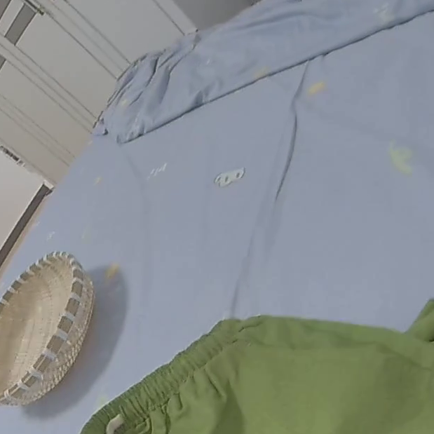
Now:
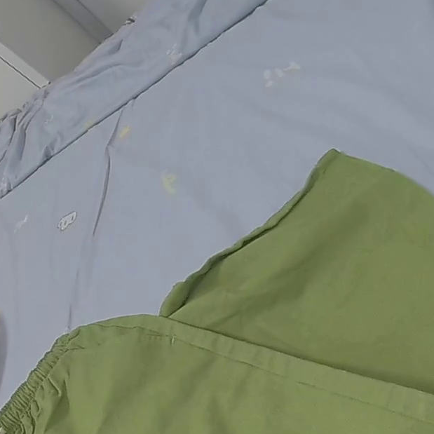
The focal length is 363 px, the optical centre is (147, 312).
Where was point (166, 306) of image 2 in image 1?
[424, 326]
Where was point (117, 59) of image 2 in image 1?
[305, 8]
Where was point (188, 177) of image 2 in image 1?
[431, 157]
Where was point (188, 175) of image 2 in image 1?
[429, 155]
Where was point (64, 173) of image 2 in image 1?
[223, 123]
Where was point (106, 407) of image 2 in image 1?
out of view
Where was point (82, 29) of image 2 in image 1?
out of view
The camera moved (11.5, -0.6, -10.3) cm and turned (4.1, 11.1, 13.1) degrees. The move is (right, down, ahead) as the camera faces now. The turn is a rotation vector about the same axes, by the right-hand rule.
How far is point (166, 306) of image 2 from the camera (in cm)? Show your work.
Same point in image 1: (424, 326)
Lens distortion: too large to triangulate
Estimated depth ≈ 32.5 cm
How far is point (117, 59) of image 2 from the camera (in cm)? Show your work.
Same point in image 1: (305, 8)
Lens distortion: too large to triangulate
Estimated depth ≈ 66.7 cm
